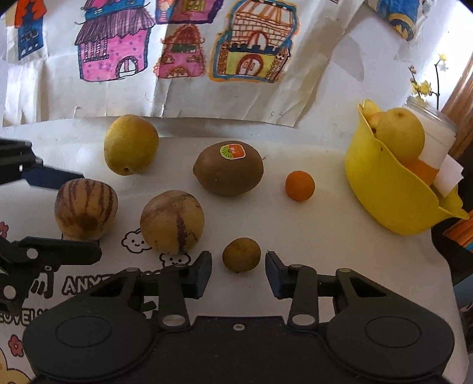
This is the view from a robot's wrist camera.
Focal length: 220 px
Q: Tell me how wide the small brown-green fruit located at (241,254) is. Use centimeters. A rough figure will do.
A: I'd put it at 3 cm.
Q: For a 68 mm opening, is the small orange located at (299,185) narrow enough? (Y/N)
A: Y.
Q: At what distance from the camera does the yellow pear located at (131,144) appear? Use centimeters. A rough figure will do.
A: Depth: 17 cm.
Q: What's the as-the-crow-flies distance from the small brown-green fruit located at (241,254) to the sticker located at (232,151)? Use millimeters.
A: Estimated: 86 mm.
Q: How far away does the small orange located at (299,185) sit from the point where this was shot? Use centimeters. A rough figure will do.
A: About 23 cm.
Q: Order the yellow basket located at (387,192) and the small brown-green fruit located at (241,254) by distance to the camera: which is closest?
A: The closer one is the small brown-green fruit.
